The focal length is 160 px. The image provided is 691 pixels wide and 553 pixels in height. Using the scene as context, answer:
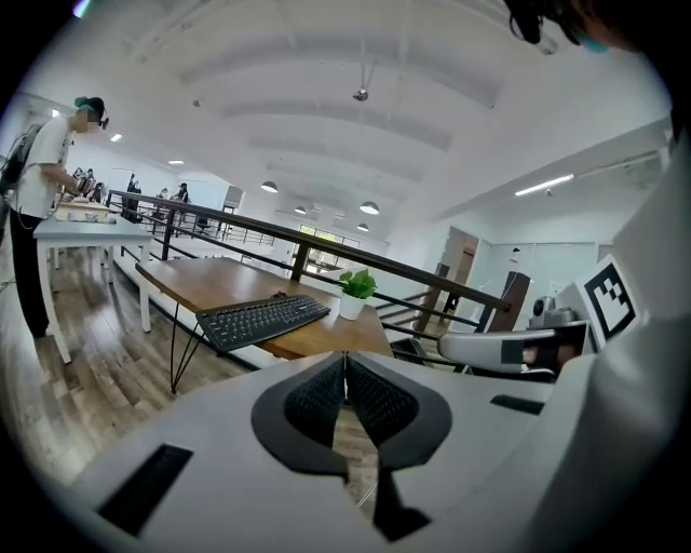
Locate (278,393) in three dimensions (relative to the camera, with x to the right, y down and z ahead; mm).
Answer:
(-29, 52, 58)

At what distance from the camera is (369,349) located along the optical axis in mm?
444

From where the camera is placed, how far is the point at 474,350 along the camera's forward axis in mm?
105

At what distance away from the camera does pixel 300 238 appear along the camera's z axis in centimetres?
94.3

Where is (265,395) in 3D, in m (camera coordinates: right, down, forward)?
(-0.034, 0.052, 0.055)

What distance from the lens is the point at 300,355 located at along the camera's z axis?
0.340 m

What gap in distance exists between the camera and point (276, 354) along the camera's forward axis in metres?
0.339

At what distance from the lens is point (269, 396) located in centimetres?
5.5

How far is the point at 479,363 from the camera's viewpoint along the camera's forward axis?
103mm

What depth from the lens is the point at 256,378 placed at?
0.222 ft

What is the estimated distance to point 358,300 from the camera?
2.000ft
